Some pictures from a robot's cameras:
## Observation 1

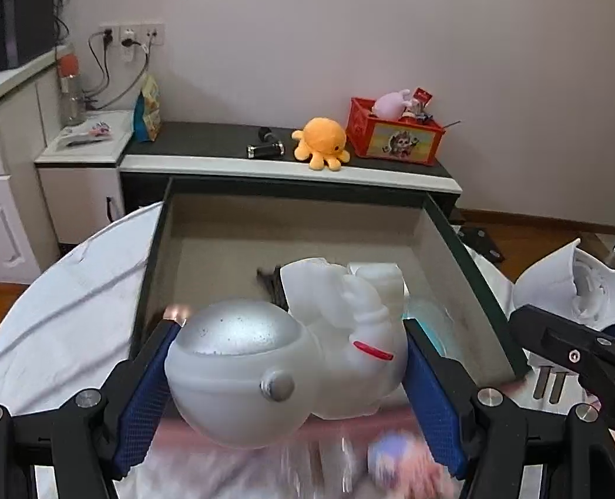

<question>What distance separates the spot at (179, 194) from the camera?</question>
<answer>Roughly 337 millimeters.</answer>
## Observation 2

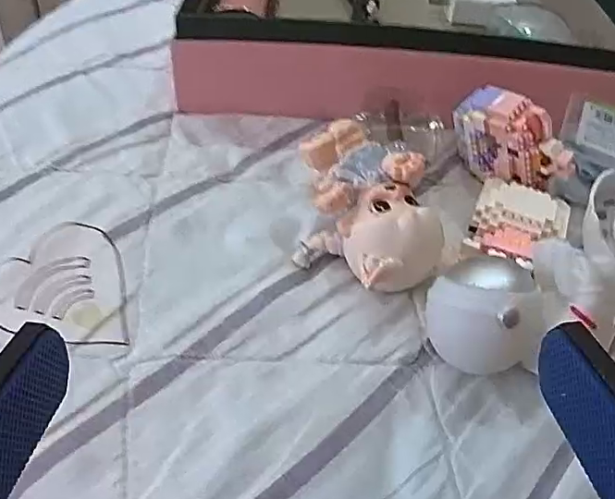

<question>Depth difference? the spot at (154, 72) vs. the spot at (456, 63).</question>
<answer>Roughly 52 millimeters.</answer>
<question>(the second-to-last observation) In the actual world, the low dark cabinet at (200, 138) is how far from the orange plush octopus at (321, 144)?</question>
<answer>Roughly 426 millimeters.</answer>
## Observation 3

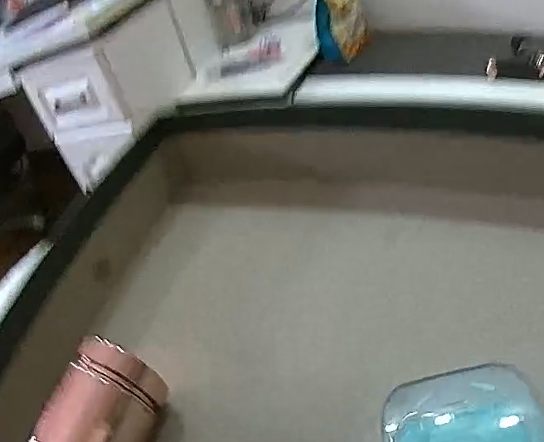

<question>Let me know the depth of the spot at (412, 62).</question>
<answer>Roughly 1083 millimeters.</answer>
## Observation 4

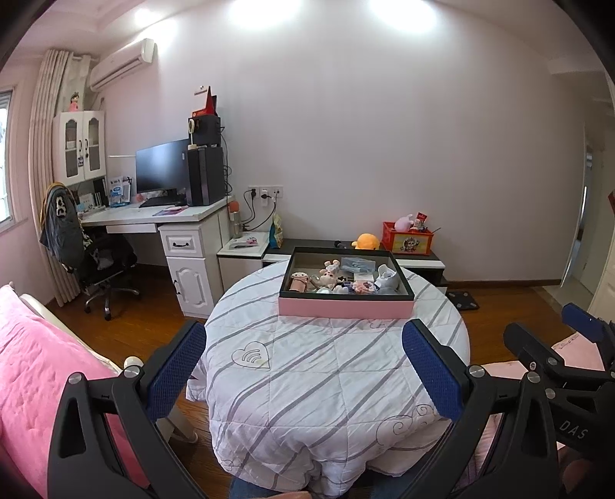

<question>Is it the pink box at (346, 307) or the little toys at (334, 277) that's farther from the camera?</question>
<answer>The little toys.</answer>
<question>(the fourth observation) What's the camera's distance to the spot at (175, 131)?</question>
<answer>Roughly 1507 millimeters.</answer>
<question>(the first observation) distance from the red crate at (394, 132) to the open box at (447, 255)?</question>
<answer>Roughly 993 millimeters.</answer>
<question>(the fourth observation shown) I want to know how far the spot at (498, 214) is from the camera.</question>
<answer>Roughly 1507 millimeters.</answer>
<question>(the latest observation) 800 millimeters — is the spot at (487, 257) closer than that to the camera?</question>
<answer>No.</answer>
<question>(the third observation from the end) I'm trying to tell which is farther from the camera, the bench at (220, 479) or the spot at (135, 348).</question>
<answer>The spot at (135, 348).</answer>
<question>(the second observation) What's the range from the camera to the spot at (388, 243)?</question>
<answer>Roughly 211 millimeters.</answer>
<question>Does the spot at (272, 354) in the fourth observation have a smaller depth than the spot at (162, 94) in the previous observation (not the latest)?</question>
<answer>Yes.</answer>
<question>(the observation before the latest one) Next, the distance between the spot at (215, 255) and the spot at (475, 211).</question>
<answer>Roughly 143 millimeters.</answer>
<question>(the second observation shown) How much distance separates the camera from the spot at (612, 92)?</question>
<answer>Roughly 280 millimeters.</answer>
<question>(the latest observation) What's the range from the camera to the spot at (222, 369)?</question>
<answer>Roughly 344 millimeters.</answer>
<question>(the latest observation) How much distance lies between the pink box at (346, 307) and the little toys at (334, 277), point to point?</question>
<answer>Roughly 111 millimeters.</answer>
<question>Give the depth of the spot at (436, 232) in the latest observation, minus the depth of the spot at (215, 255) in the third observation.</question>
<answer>1360 millimeters.</answer>
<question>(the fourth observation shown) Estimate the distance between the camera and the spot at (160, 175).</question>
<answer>Roughly 1496 millimeters.</answer>
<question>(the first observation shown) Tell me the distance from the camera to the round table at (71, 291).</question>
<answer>Roughly 270 millimeters.</answer>
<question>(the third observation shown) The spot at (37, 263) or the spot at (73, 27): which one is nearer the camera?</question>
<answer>The spot at (37, 263).</answer>
